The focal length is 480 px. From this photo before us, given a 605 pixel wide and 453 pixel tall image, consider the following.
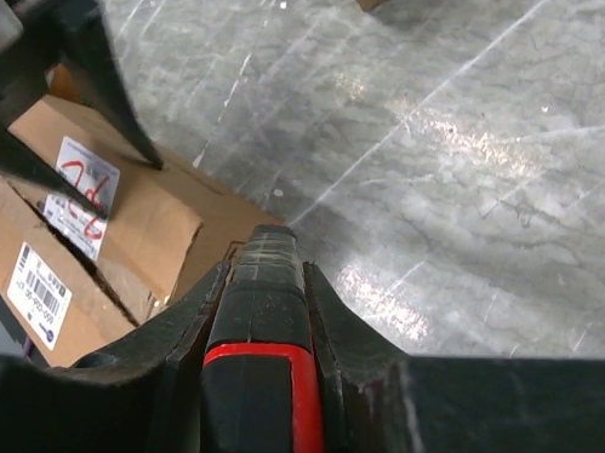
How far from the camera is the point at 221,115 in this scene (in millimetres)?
376

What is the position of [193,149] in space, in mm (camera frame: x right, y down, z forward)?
(-90, -64, 389)

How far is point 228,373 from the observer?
0.08 meters

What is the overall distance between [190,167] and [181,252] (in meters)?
0.13

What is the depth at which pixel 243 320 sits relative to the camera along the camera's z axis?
94 millimetres

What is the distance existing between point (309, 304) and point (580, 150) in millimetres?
200

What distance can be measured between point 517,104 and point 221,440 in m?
0.25

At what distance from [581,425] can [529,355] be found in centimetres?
24.1

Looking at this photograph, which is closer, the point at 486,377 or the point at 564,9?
the point at 486,377

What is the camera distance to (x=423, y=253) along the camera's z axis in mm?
280

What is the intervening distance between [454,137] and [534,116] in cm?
4.2

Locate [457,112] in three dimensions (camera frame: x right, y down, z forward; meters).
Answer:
(0.089, -0.066, 0.277)

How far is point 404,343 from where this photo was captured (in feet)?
0.92

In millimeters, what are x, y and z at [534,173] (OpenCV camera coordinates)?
(121, -28, 253)

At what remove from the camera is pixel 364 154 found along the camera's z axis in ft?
1.00

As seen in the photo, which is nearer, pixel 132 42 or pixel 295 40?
pixel 295 40

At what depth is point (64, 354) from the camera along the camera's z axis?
11.86 inches

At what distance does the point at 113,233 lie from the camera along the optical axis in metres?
0.29

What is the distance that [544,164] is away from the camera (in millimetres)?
251

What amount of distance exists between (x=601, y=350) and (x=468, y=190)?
0.331 feet

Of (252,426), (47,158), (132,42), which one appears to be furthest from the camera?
(132,42)

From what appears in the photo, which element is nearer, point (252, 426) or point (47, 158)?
point (252, 426)

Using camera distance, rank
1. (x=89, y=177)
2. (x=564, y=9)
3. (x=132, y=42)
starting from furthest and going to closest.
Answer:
(x=132, y=42)
(x=89, y=177)
(x=564, y=9)
